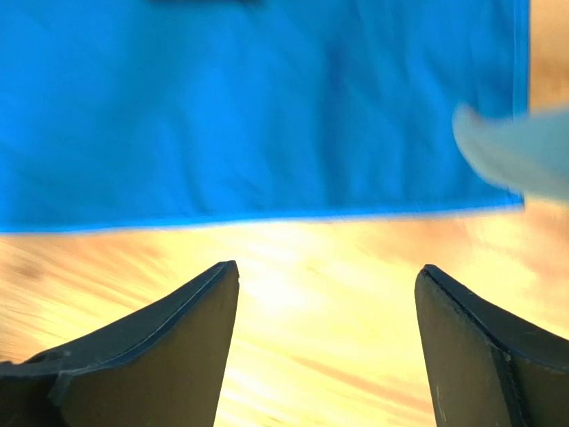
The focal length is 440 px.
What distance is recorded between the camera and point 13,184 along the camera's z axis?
1.319ft

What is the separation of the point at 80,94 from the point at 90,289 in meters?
0.162

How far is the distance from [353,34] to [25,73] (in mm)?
270

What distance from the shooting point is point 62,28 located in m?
0.363

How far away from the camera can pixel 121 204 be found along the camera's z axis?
0.371m

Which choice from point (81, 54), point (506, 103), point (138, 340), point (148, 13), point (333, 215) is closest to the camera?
point (138, 340)

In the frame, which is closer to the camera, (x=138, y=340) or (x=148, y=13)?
(x=138, y=340)

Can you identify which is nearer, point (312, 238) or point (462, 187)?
point (462, 187)

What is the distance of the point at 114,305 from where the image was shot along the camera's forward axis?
0.388 meters

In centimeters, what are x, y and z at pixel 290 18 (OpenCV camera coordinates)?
(0.5, -13.4, 30.5)

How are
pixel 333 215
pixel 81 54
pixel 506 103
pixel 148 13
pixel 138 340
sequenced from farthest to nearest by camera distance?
pixel 81 54 → pixel 148 13 → pixel 333 215 → pixel 506 103 → pixel 138 340

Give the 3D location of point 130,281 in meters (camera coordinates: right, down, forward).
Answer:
(-0.126, 0.057, 0.380)

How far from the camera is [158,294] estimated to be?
0.373 metres

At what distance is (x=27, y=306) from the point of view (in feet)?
1.373

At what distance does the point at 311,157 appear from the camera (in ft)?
1.034

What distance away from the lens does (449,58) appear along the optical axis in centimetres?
27.7

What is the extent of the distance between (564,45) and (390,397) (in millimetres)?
266

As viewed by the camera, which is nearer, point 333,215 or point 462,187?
point 462,187

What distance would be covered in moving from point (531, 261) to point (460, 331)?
0.223 m

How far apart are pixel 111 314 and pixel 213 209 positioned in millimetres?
138

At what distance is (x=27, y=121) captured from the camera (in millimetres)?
388

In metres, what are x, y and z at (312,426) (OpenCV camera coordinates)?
(0.023, 0.169, 0.347)

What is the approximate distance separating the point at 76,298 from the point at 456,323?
37.7 centimetres
